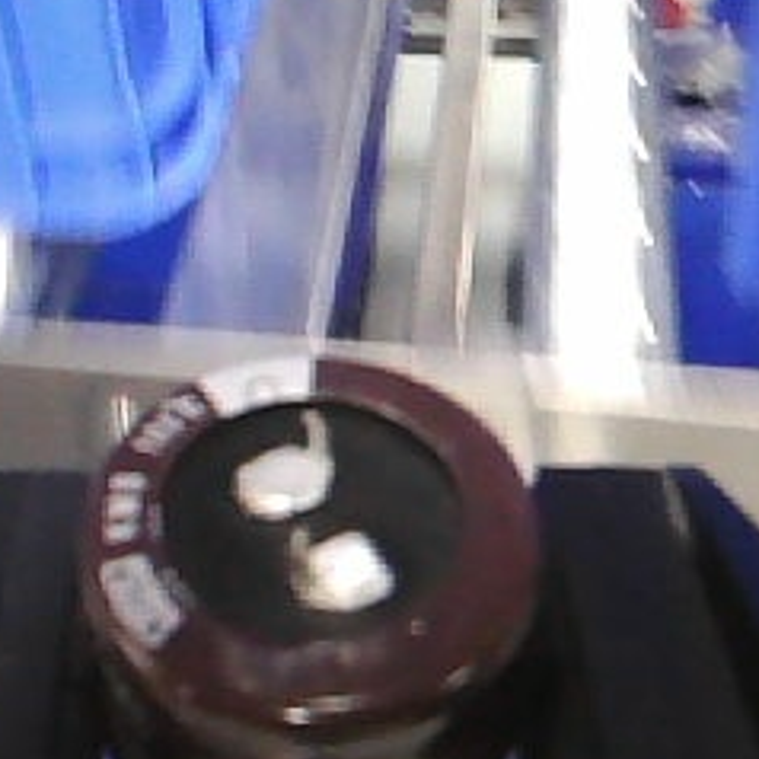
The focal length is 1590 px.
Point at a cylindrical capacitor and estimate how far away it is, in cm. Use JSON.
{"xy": [304, 527], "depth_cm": 9.6}
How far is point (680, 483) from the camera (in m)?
0.109
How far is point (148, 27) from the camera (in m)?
0.394
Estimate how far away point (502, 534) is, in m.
0.096
